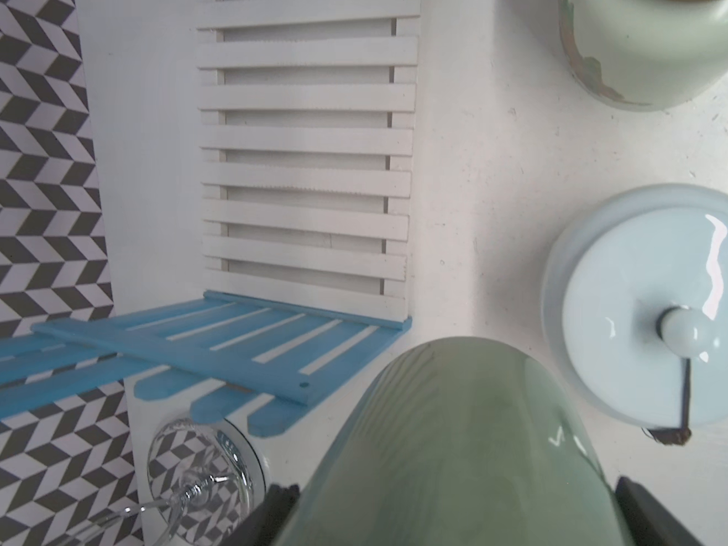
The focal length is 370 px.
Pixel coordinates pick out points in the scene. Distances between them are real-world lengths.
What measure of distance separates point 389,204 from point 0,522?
465 mm

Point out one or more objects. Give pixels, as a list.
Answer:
- small green jar (449, 433)

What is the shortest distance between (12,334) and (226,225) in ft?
0.724

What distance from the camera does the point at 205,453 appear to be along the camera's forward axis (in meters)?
0.425

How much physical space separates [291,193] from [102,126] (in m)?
0.240

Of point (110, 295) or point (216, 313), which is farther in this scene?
point (110, 295)

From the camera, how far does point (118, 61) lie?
443mm

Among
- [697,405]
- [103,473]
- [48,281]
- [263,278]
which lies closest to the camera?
[697,405]

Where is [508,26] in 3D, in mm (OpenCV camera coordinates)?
(110, -173, 267)

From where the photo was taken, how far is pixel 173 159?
1.392 feet

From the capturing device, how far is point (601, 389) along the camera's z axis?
0.163 m

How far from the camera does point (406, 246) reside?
31.9 centimetres

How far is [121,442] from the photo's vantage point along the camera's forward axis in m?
0.508

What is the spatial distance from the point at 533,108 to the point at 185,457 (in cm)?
46.9

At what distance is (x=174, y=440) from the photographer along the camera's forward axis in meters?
0.441

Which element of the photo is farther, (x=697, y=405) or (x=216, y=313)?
(x=216, y=313)

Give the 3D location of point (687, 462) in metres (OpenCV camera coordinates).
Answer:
(0.247, 0.136, 0.238)

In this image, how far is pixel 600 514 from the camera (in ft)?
0.205
